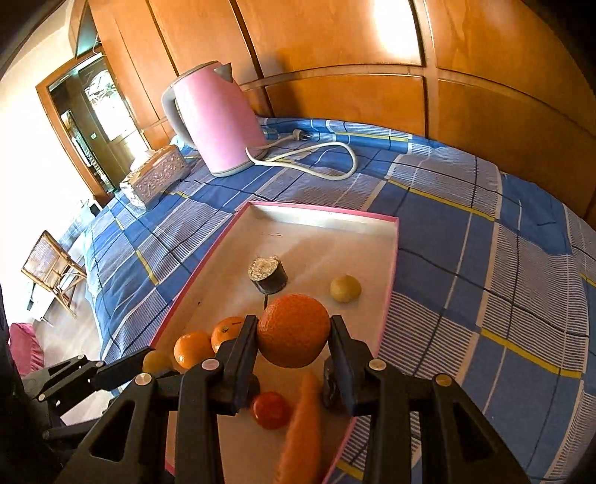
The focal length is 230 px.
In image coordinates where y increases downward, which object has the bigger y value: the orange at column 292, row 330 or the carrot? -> The carrot
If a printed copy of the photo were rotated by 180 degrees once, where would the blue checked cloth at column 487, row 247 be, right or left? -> Left
